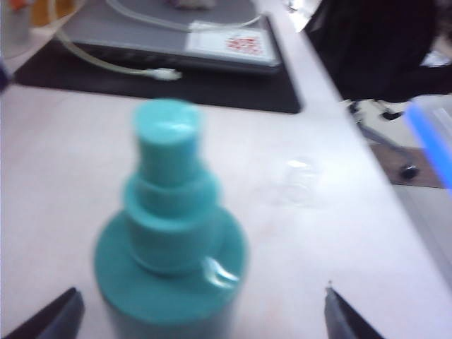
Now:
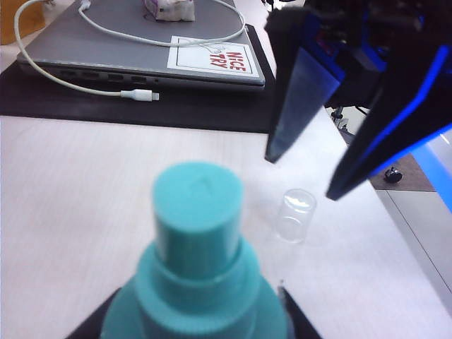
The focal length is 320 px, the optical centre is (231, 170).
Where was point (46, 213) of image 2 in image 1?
[81, 170]
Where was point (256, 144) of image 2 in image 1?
[267, 121]
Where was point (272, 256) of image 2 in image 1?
[278, 215]
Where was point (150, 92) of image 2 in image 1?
[171, 71]
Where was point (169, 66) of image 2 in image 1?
[188, 48]
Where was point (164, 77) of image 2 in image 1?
[184, 58]
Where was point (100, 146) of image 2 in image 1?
[126, 117]
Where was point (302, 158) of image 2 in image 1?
[311, 135]
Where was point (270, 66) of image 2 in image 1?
[285, 52]
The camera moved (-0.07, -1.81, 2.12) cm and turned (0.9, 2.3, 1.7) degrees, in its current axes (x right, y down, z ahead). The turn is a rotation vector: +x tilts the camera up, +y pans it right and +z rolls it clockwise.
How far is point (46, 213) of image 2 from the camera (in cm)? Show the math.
Same point in image 1: (81, 170)
Lens distortion: small
Without the rotation = (81, 170) rotated by (-0.9, -2.3, -1.7) degrees = (65, 180)
Disparity in y = 180 - 213 = -33 px
Pixels from centre = 180 - 170 = 10 px
Depth = (focal length * move down - pixels from centre * move ahead) / disparity = (320 * (-1.81) - 10 * 2.12) / (-33) = (-579.2 - 21.2) / (-33) = -600.4 / (-33) = 18.2 cm
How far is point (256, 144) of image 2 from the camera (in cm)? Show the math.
Same point in image 1: (267, 121)
Lens distortion: small
Without the rotation = (267, 121) rotated by (-0.9, -2.3, -1.7) degrees = (253, 125)
Disparity in y = 125 - 144 = -19 px
Pixels from centre = 125 - 170 = -45 px
Depth = (focal length * move down - pixels from centre * move ahead) / disparity = (320 * (-1.81) - (-45) * 2.12) / (-19) = (-579.2 - (-95.4)) / (-19) = -483.8 / (-19) = 25.5 cm
